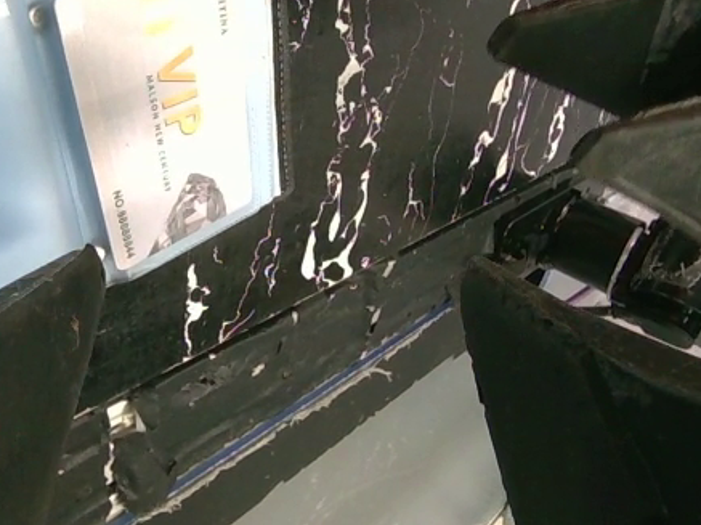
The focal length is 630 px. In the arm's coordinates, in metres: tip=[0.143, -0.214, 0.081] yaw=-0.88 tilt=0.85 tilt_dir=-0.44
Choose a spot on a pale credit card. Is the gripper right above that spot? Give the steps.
Pale credit card: pixel (166, 26)
Where the gripper would land: (141, 177)
Gap right in the picture ~ 0.014 m
Gap up in the picture ~ 0.042 m
Picture right, in the arm's axes = (cos(yaw), sin(yaw)) = (cos(-0.88), sin(-0.88)) = (0.637, -0.771)
Picture up, in the arm's axes = (-sin(yaw), cos(yaw)) = (0.771, 0.637)
Move = gap right * picture right + gap up * picture up = 0.014 * (0.637, -0.771) + 0.042 * (0.771, 0.637) = (0.041, 0.016) m
Target = tip + move = (0.143, -0.214) + (0.041, 0.016) = (0.184, -0.198) m
Distance to move = sqrt(0.041**2 + 0.016**2) = 0.044 m
Lined up (within 0.02 m)? 0.044 >= 0.02, so no
